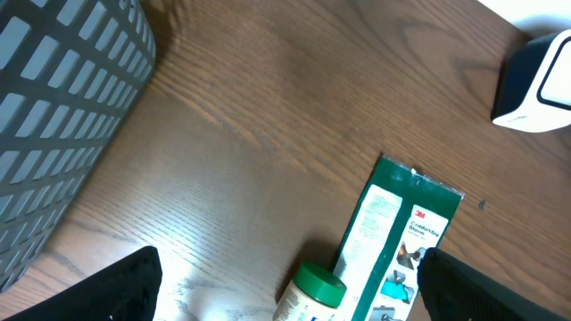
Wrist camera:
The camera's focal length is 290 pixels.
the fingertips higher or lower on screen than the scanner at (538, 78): lower
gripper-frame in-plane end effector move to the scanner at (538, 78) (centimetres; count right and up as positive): [32.2, 0.5]
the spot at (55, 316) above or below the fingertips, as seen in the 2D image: below
